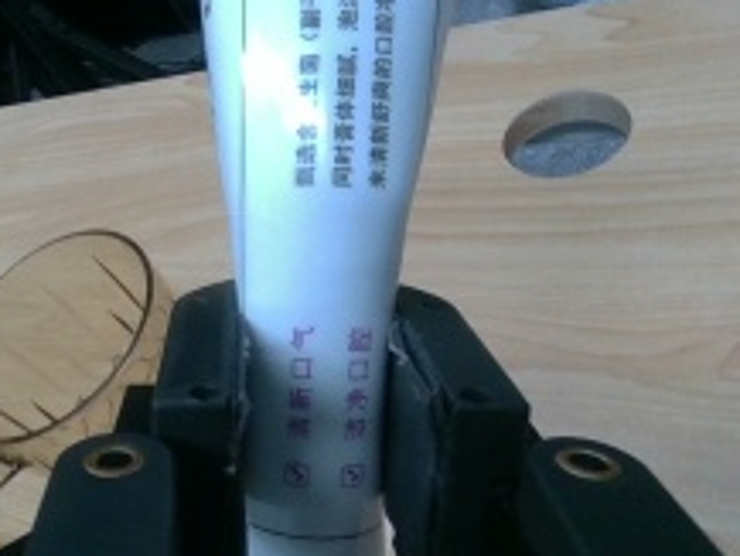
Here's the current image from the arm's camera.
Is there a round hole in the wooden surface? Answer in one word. Yes
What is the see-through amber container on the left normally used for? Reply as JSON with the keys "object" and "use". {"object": "amber cup", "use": "holding drinks or other liquids"}
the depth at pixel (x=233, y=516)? 75 mm.
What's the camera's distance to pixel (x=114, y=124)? 471 mm.
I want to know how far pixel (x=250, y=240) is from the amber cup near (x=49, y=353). 197 mm.
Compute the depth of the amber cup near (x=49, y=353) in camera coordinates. 251 mm.
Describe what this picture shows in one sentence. A dark gripper holds a white tube with Chinese writing on it above a light wood surface, with a see-through amber cup to the left and a round hole in the surface to the right.
